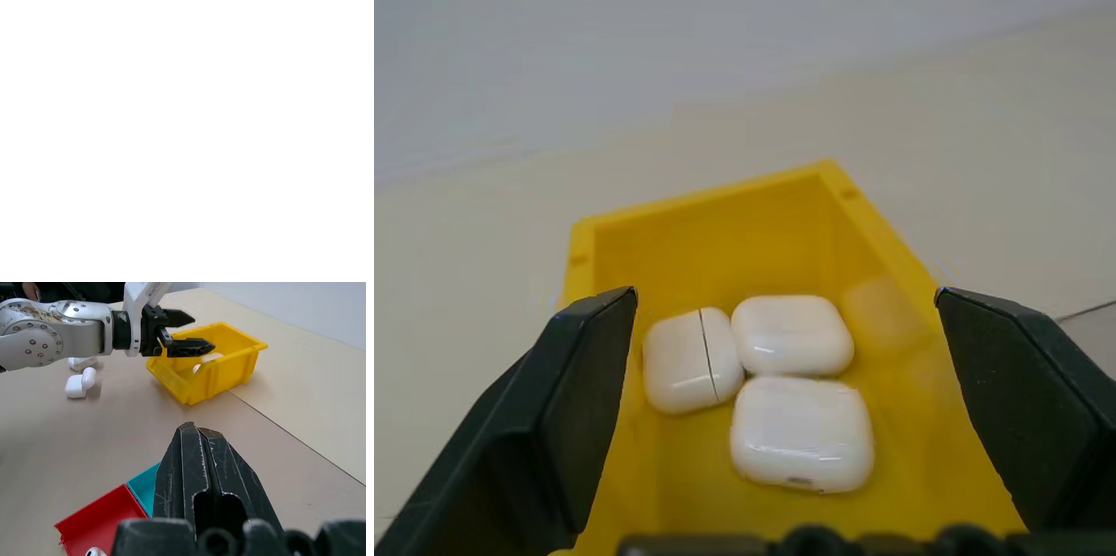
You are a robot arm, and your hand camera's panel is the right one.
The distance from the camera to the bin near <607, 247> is 18.9cm.
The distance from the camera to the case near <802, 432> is 16.1cm.
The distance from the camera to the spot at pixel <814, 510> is 16.1cm.
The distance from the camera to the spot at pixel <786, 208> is 20.2cm.
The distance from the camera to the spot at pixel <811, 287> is 21.9cm.
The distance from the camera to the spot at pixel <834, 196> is 18.3cm.
